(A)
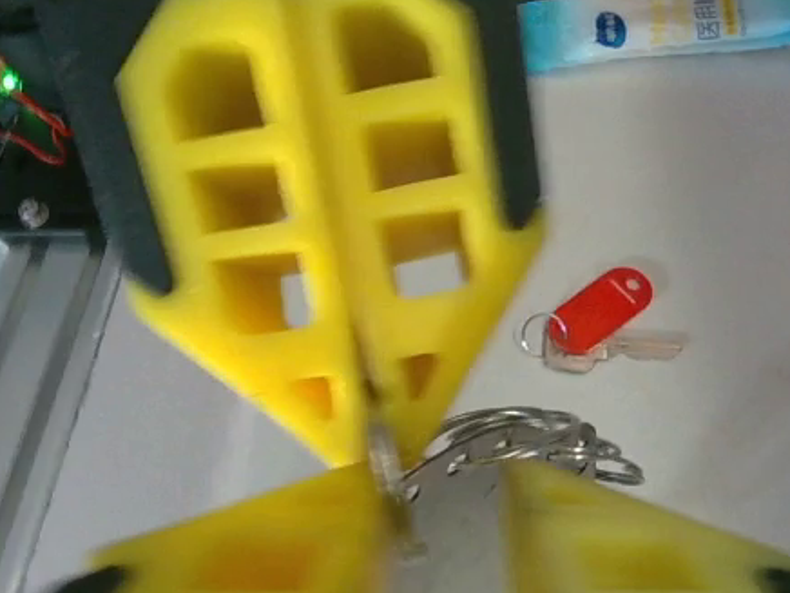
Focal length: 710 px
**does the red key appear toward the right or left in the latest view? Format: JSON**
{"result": "right"}

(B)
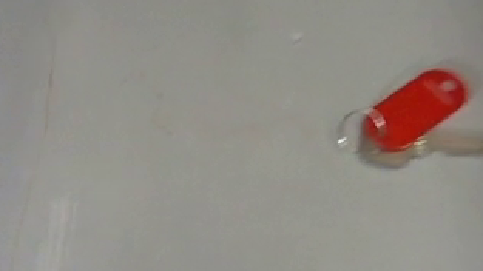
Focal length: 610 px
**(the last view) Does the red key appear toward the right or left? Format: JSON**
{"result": "right"}

